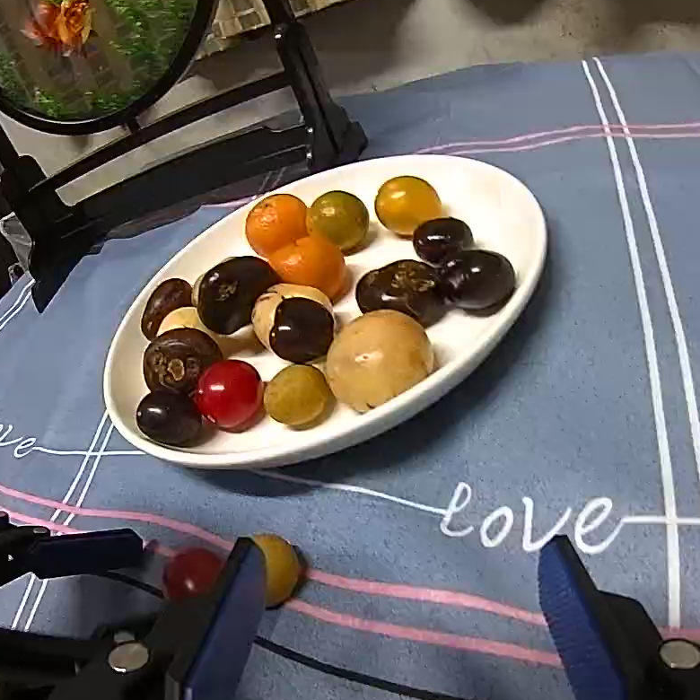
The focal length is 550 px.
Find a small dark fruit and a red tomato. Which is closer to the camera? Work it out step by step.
Small dark fruit: at (440, 240), depth ≈ 28.0 cm
Red tomato: at (231, 390), depth ≈ 24.4 cm
Depths: 24.4 < 28.0
Closer to the camera: red tomato
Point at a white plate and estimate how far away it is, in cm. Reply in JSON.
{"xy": [490, 200], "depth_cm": 29.5}
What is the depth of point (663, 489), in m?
0.175
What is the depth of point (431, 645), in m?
0.169
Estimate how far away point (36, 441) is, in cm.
32.5
